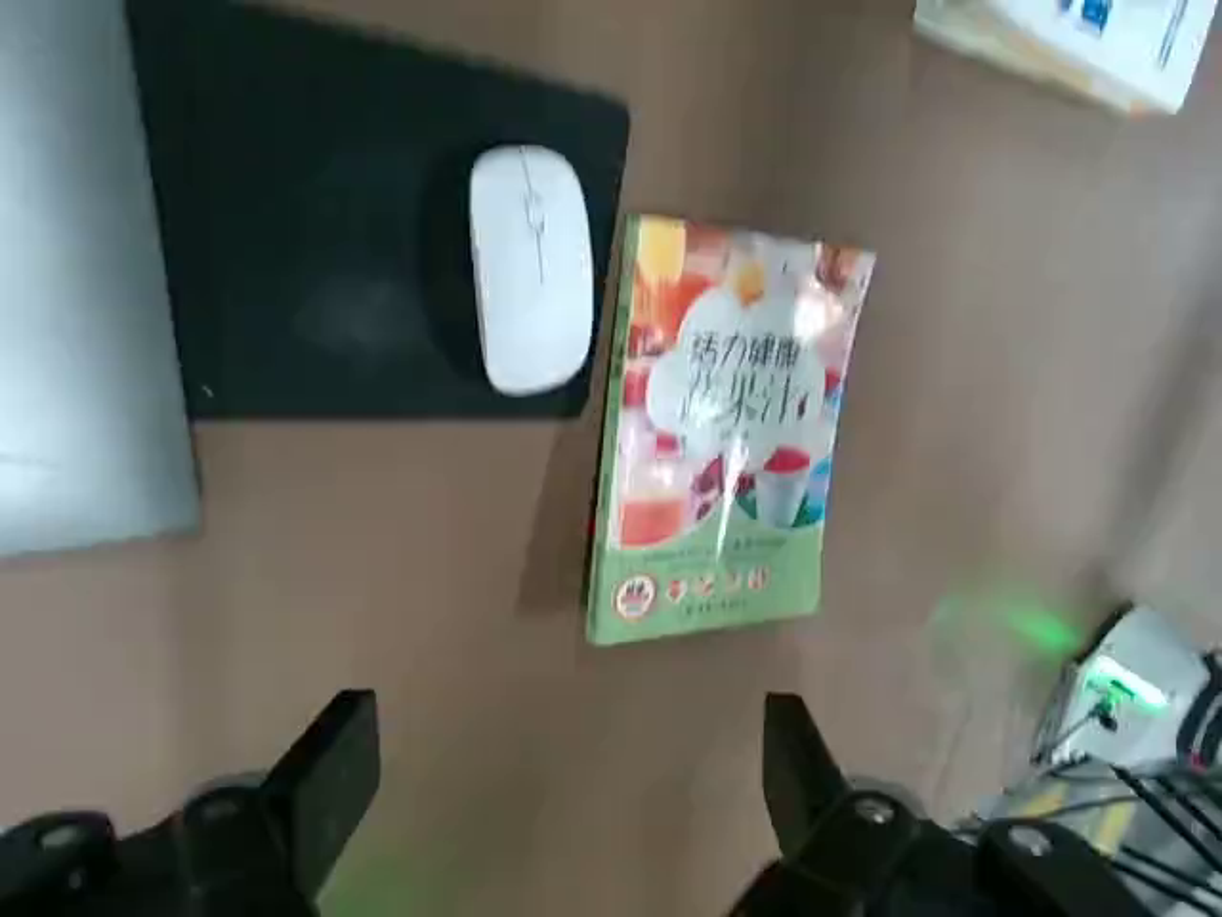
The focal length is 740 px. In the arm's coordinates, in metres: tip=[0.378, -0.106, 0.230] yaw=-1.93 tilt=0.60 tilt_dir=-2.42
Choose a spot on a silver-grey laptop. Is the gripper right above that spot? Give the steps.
Silver-grey laptop: pixel (96, 440)
Spot straight below the gripper: (343, 414)
Offset right in the picture ≈ -0.095 m
Offset up in the picture ≈ 0.008 m (measured parallel to the ground, though from here the point appears below the landing spot)
Picture right, in the arm's axes = (cos(yaw), sin(yaw)) = (cos(-1.93), sin(-1.93)) = (-0.352, -0.936)
Picture up, in the arm's axes = (-sin(yaw), cos(yaw)) = (0.936, -0.352)
Move = offset right × picture right + offset up × picture up = -0.095 × (-0.352, -0.936) + 0.008 × (0.936, -0.352) = (0.041, 0.086) m
Goal = tip + move = (0.378, -0.106) + (0.041, 0.086) = (0.419, -0.020) m
Distance to move = √(0.041² + 0.086²) = 0.095 m
Lined up (within 0.02 m)? 0.095 ≥ 0.02, so no
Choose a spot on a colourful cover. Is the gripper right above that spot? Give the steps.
Colourful cover: pixel (736, 323)
Spot straight below the gripper: (343, 414)
Offset right in the picture ≈ 0.221 m
Offset up in the picture ≈ 0.020 m
Picture right, in the arm's axes = (cos(yaw), sin(yaw)) = (cos(-1.93), sin(-1.93)) = (-0.352, -0.936)
Picture up, in the arm's axes = (-sin(yaw), cos(yaw)) = (0.936, -0.352)
Move = offset right × picture right + offset up × picture up = 0.221 × (-0.352, -0.936) + 0.020 × (0.936, -0.352) = (-0.059, -0.214) m
Goal = tip + move = (0.378, -0.106) + (-0.059, -0.214) = (0.319, -0.320) m
Distance to move = √((-0.059)² + (-0.214)²) = 0.222 m
Lined up (within 0.02 m)? 0.222 ≥ 0.02, so no
